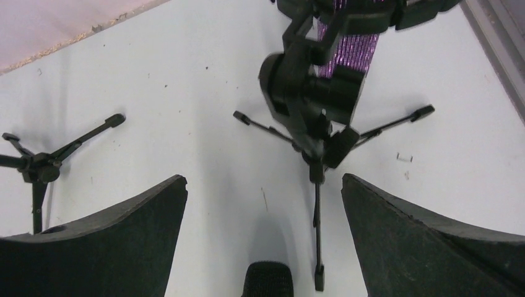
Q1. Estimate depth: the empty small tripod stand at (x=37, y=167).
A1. 331 mm

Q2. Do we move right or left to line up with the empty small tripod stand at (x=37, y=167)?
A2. left

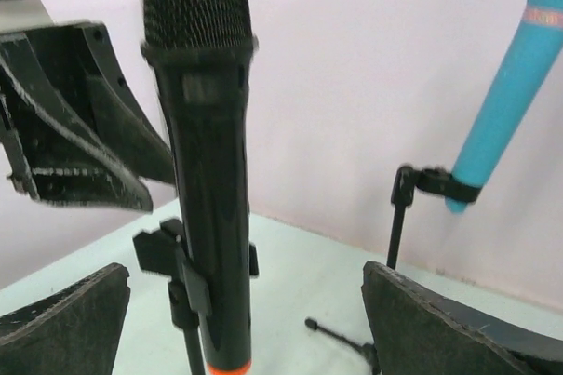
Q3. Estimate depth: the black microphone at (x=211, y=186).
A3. 191 mm

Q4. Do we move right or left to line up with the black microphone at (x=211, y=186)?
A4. left

